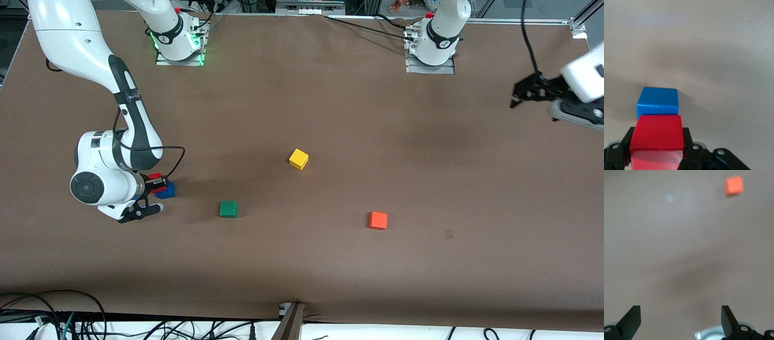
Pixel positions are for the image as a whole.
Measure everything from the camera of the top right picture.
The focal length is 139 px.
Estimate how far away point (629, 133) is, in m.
0.139
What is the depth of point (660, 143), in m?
0.122
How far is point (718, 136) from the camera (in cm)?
23.9
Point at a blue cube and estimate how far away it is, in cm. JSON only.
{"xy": [658, 100], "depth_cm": 17.1}
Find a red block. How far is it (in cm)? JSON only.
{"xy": [656, 136], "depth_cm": 12.9}
